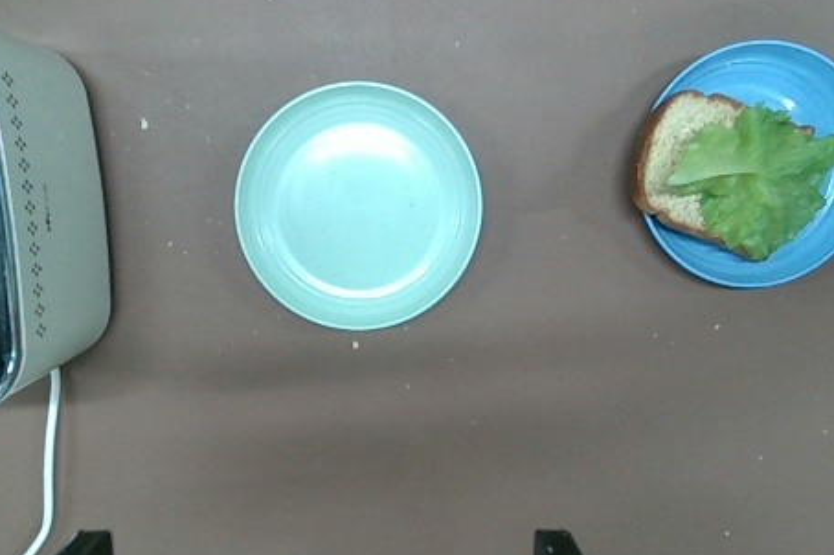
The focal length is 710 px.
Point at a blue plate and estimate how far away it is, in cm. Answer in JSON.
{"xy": [788, 76], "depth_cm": 57.4}
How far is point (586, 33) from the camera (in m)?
0.575
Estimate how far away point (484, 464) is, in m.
0.626
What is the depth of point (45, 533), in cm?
62.3
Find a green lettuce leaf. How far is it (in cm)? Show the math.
Position in the image: (755, 171)
Endpoints: (722, 239), (785, 112)
Span in the image = √((785 − 722)² + (239 − 112)²) = 142 px
Physical span ≈ 10.8 cm
Distance from the camera = focal length × physical span ÷ span in the image = 710 × 10.8 ÷ 142 = 54.0 cm
